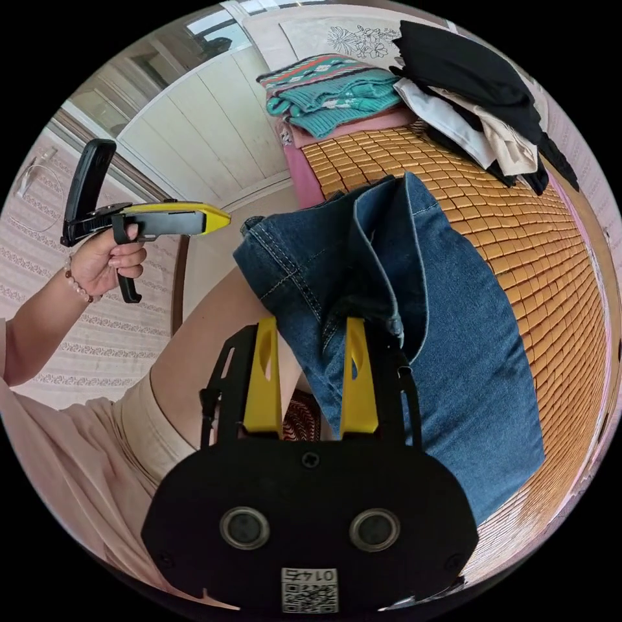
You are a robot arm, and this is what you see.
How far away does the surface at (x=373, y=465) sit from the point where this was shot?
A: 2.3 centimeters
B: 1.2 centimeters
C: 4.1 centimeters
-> C: 4.1 centimeters
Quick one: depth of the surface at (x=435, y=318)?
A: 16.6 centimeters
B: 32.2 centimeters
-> A: 16.6 centimeters
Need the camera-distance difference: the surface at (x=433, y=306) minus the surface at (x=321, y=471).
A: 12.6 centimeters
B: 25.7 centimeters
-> A: 12.6 centimeters
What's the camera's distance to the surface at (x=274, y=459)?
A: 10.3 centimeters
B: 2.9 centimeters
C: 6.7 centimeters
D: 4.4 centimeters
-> D: 4.4 centimeters
